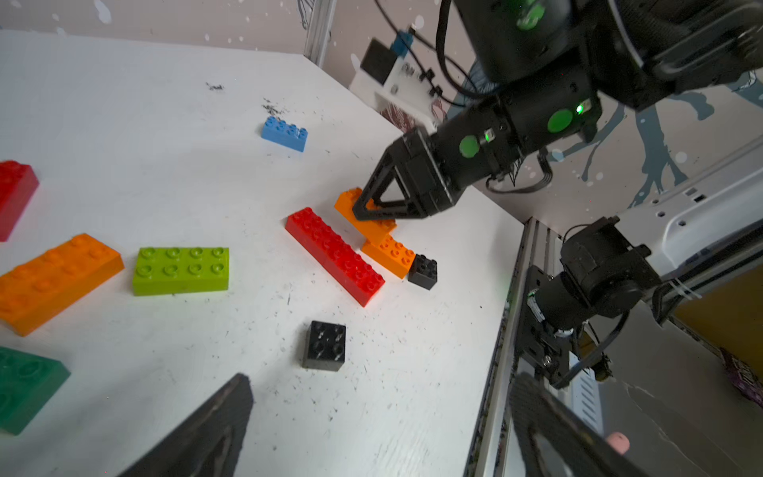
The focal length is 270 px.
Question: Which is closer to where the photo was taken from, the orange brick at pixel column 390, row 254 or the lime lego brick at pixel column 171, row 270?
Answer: The lime lego brick

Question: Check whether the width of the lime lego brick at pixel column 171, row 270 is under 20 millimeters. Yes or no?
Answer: No

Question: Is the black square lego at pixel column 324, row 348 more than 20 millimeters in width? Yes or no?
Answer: Yes

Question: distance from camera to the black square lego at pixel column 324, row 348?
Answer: Roughly 219 millimeters

